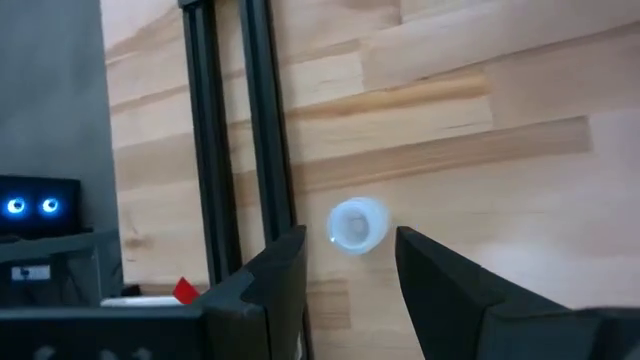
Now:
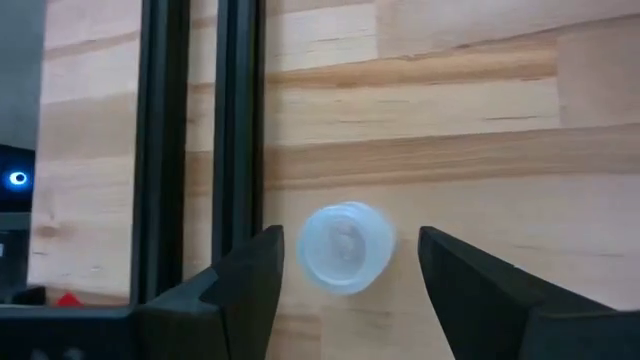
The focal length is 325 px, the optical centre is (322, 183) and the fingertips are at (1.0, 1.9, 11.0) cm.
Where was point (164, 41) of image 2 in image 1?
[208, 94]
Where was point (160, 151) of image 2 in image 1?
[217, 176]
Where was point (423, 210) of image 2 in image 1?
[408, 197]
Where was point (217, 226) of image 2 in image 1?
[267, 224]
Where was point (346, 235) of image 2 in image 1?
[357, 219]
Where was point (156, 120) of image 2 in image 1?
[210, 153]
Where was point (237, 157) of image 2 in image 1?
[274, 174]
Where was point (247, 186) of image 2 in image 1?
[284, 194]
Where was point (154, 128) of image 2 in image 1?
[210, 159]
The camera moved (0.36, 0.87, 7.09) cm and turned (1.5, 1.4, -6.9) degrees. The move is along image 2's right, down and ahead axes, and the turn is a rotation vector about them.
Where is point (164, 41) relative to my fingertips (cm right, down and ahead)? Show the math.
Match in image 1: (208, 94)
Lens distortion: small
Corrected for the turn = (208, 94) rotated by (-1.5, -1.4, 6.9) degrees = (211, 89)
Shift in y = 89 − 41 = 48 px
Pixels from centre = 89 − 183 = -94 px
Depth = (focal length × move down − pixels from centre × move ahead) ÷ shift = (325 × 0.87 − (-94) × 7.09) ÷ 48 = (282.75 − (-666.46)) ÷ 48 = 949.21 ÷ 48 = 19.8 cm
Right of the camera ≈ -9.8 cm
Down from the camera ≈ -8.7 cm
Offset = (right, down, depth) − fingertips = (-9.8, -8.7, 19.8) − (1.0, 1.9, 11.0) = (-10.8, -10.6, 8.8) cm
Between the fingers? no
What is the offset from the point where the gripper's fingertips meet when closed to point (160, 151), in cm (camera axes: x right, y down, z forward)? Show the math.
Match in image 1: (217, 176)
Lens distortion: small
Corrected for the turn = (217, 176) rotated by (-1.5, -1.4, 6.9) degrees = (209, 171)
Shift in x = 209 − 160 = 49 px
Pixels from centre = 209 − 322 = -113 px
Depth = (focal length × move right − pixels from centre × move ahead) ÷ shift = (325 × 0.36 − (-113) × 7.09) ÷ 49 = (117 − (-801.17)) ÷ 49 = 918.17 ÷ 49 = 18.7 cm
Right of the camera = (x − centre x) × depth ÷ focal length = (160 − 322) × 18.7 ÷ 325 = -9.3 cm
Down from the camera = (y − centre y) × depth ÷ focal length = (151 − 183) × 18.7 ÷ 325 = -1.8 cm
Offset = (right, down, depth) − fingertips = (-9.3, -1.8, 18.7) − (1.0, 1.9, 11.0) = (-10.3, -3.7, 7.7) cm
Between the fingers? no
